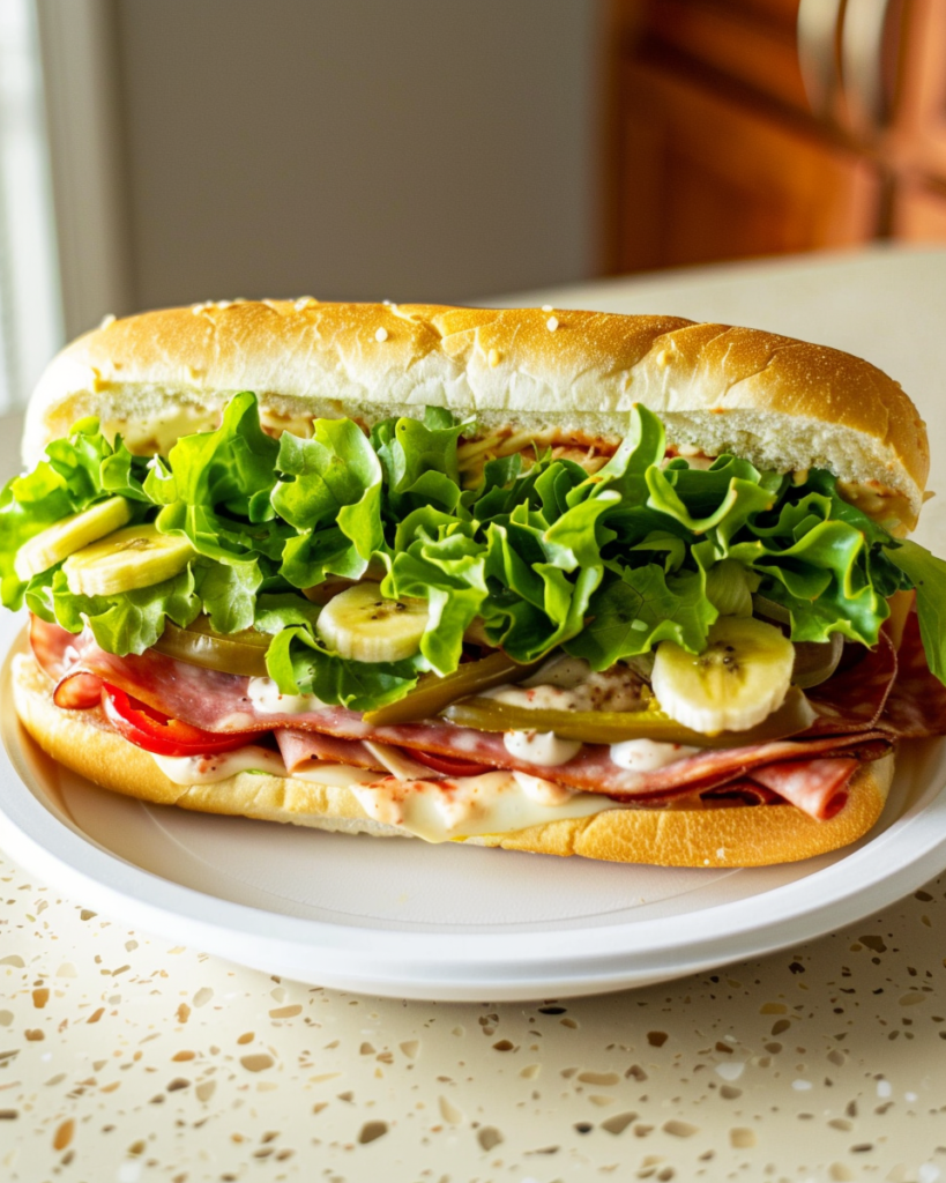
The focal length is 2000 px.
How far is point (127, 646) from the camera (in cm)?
45.7
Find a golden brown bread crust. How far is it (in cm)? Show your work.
Position in the image: (499, 378)
Edge pixels: (59, 356), (910, 406)
Size in the image = √((910 − 59)² + (406 − 356)²) = 852 px
True size ≈ 19.5 cm
Depth = focal length × true size / size in the image = 2000 × 19.5 / 852 = 45.8 cm
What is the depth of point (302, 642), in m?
0.444
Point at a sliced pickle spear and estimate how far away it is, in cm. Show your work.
Position in the image: (627, 722)
Edge pixels: (446, 715), (807, 726)
Size in the image = √((807 − 446)² + (726 − 715)²) = 361 px
True size ≈ 7.8 cm
Depth = focal length × true size / size in the image = 2000 × 7.8 / 361 = 43.2 cm
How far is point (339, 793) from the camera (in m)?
0.449
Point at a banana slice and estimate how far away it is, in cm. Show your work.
Position in the image: (725, 677)
Edge pixels: (657, 699), (794, 653)
Size in the image = √((794 − 657)² + (699 − 653)²) = 145 px
True size ≈ 3.0 cm
Depth = focal length × true size / size in the image = 2000 × 3.0 / 145 = 41.4 cm
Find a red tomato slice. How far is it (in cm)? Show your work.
Position in the image: (163, 729)
Edge pixels: (102, 707), (241, 746)
Size in the image = √((241 − 102)² + (746 − 707)²) = 144 px
True size ≈ 3.3 cm
Depth = focal length × true size / size in the image = 2000 × 3.3 / 144 = 45.8 cm
